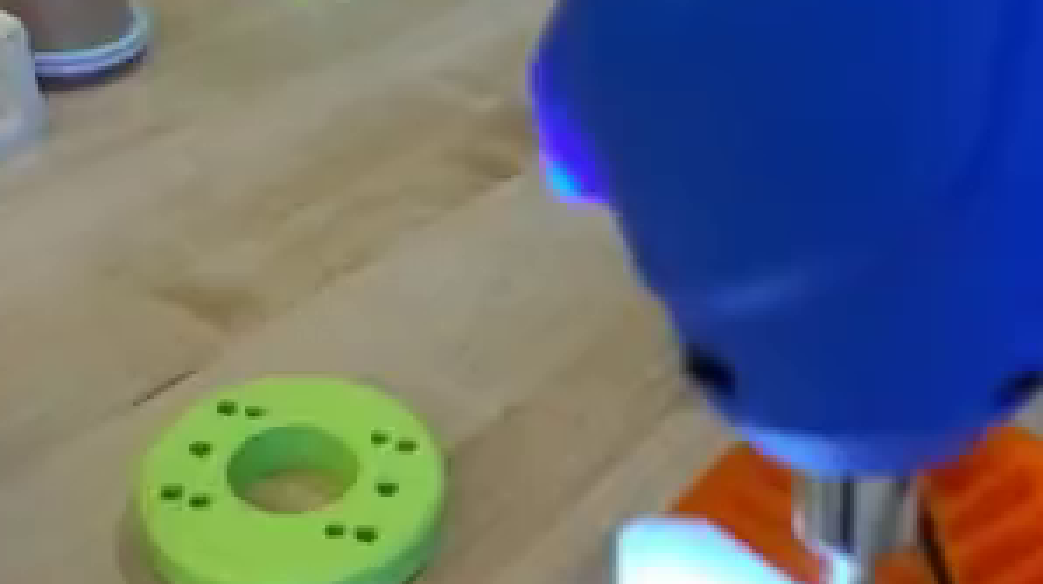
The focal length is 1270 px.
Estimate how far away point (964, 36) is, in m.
0.105
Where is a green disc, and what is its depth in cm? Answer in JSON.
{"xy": [274, 564], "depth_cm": 34.5}
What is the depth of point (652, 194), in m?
0.124
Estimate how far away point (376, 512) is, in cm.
36.3
